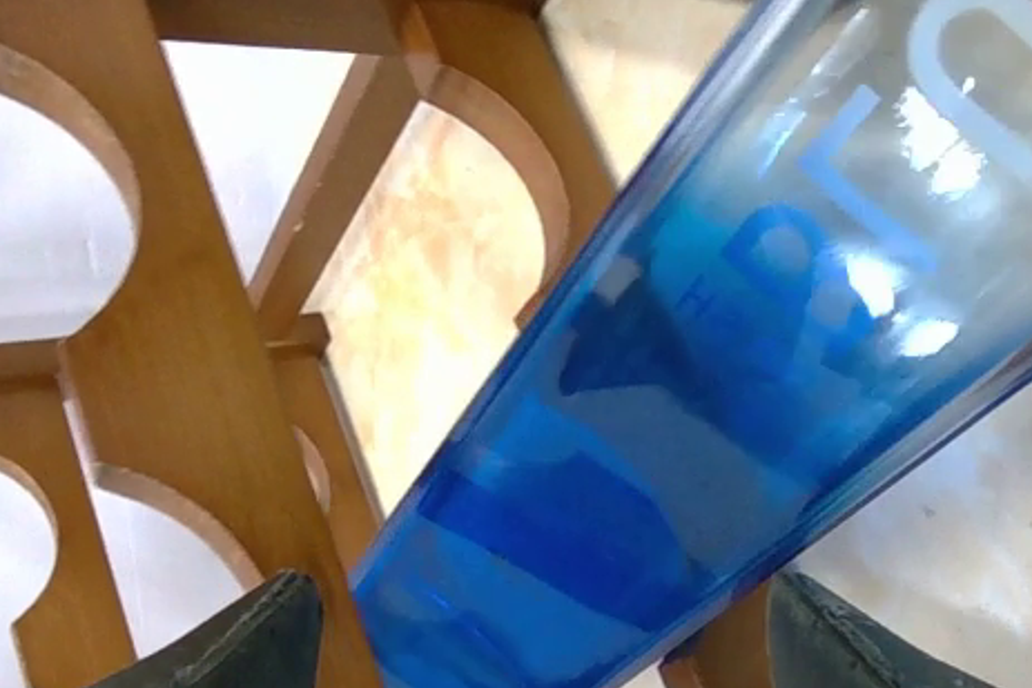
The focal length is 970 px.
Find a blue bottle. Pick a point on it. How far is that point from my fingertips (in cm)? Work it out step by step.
Where the fingertips would meet: at (541, 601), depth ~ 14.9 cm
Blue bottle: at (988, 121), depth ~ 11.9 cm
Forward = object depth - fingertip depth = 11.9 - 14.9 = -3.0 cm
Right of the fingertips ~ 5.6 cm
Down from the fingertips ~ -6.4 cm
Distance = sqrt(forward**2 + right**2 + down**2) = sqrt((-3.0)**2 + 5.6**2 + (-6.4)**2) = 9.0 cm
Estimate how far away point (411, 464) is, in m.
0.403
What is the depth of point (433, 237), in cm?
35.6
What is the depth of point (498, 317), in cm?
33.1
